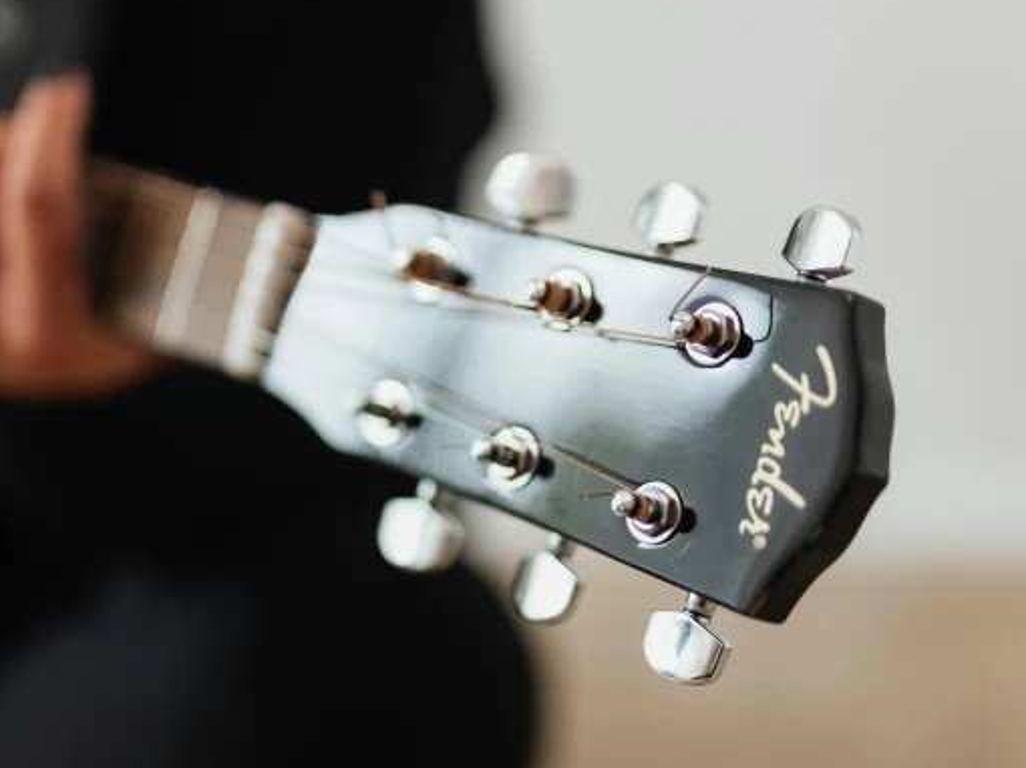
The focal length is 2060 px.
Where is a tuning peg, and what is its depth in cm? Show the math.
Location: (530, 189)
Endpoints: (485, 194), (576, 185)
Apparent span = √((576 − 485)² + (194 − 185)²) = 91 px
Real span ≈ 2.0 cm
Distance = focal length × real span / apparent span = 2060 × 2.0 / 91 = 45.3 cm
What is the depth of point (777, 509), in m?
0.407
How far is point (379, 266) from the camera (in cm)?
49.6
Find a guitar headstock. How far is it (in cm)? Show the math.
Location: (602, 397)
Endpoints: (294, 306), (886, 481)
Apparent span = √((886 − 294)² + (481 − 306)²) = 617 px
Real span ≈ 13.4 cm
Distance = focal length × real span / apparent span = 2060 × 13.4 / 617 = 44.7 cm
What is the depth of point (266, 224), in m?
0.525
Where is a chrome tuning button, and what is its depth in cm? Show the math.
Location: (421, 531)
Endpoints: (417, 571), (425, 479)
Apparent span = √((425 − 417)² + (571 − 479)²) = 92 px
Real span ≈ 2.1 cm
Distance = focal length × real span / apparent span = 2060 × 2.1 / 92 = 47.0 cm
